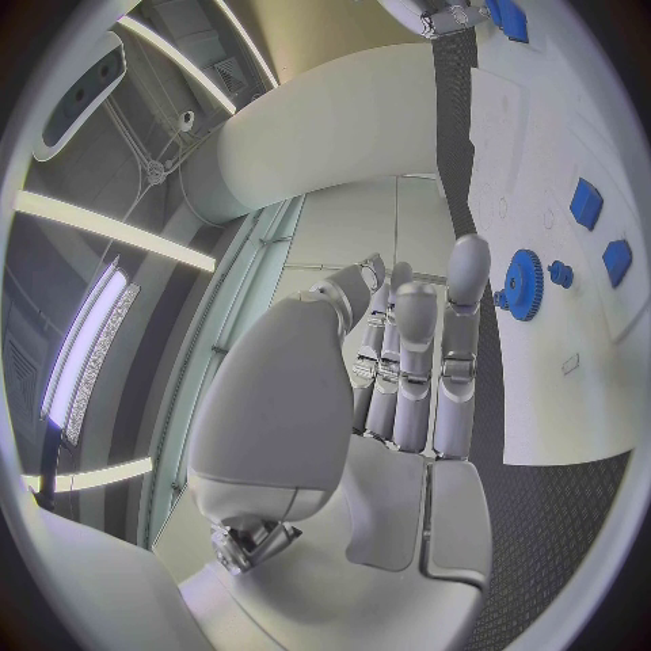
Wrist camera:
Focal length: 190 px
Depth reading at point column 164, row 342? Answer in inches. A rough figure will do.

About 51 inches.

Tell me the distance between point column 408, row 224 and point column 202, row 342. Answer in inches. A rough figure will do.

About 74 inches.

Depth estimate for point column 303, row 160, please. Answer in inches. A rough figure will do.

About 38 inches.

